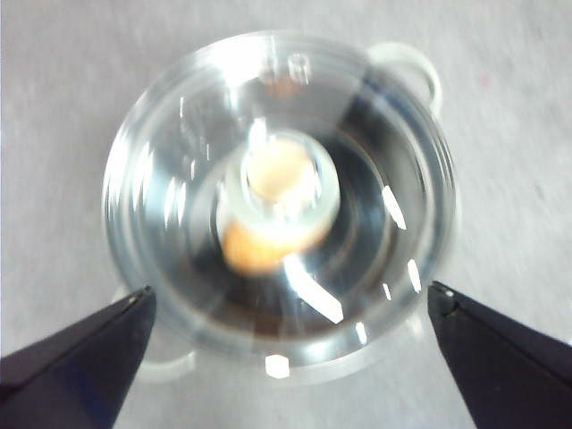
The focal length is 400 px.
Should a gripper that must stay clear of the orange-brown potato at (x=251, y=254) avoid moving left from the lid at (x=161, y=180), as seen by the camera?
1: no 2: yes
1

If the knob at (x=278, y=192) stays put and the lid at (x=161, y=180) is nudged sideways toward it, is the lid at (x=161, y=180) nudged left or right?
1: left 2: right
2

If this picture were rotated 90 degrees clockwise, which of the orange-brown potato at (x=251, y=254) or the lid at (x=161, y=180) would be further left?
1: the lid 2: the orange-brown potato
2

